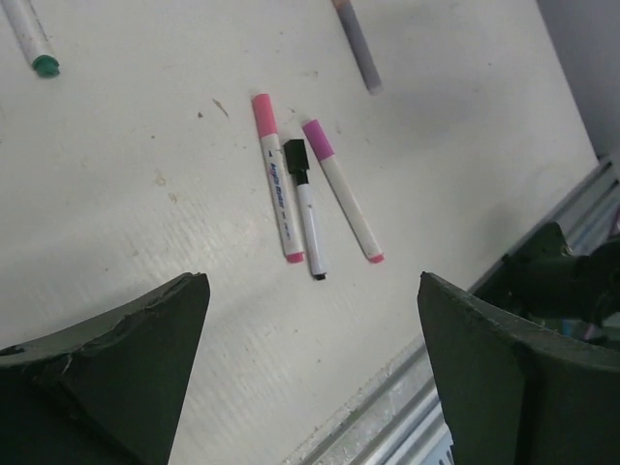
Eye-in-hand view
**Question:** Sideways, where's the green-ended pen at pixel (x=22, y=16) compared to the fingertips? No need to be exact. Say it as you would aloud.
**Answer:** left: sixteen centimetres

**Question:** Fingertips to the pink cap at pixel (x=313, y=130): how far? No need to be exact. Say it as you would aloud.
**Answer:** seventeen centimetres

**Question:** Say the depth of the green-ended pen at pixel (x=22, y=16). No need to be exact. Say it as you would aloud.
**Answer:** twenty centimetres

